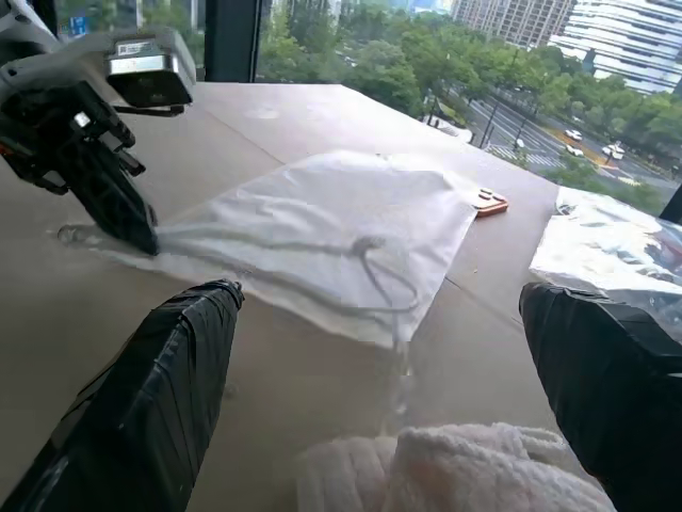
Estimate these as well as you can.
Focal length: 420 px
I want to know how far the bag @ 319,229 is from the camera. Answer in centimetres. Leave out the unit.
32.5
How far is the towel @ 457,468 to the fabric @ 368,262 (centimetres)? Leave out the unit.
18.2
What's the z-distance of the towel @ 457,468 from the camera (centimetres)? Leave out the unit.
14.0
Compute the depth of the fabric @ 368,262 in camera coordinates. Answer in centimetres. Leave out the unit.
30.9
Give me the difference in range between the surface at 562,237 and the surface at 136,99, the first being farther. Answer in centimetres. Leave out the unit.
14.2
